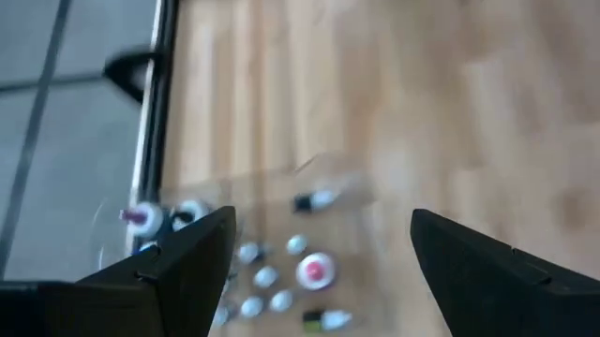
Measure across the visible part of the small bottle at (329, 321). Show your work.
Physical size ≈ 5.0 cm
Endpoints: (303, 321), (351, 321)
Size in the image = 351 - 303 = 48 px
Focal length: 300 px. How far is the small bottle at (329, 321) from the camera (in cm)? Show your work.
Distance = focal length * physical size / size in the image = 300 * 5.0 / 48 = 31.2 cm
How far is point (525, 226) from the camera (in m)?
0.32
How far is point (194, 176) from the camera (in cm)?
39.5
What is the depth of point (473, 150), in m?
0.35
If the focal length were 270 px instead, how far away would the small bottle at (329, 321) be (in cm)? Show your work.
Distance = focal length * physical size / size in the image = 270 * 5.0 / 48 = 28.1 cm
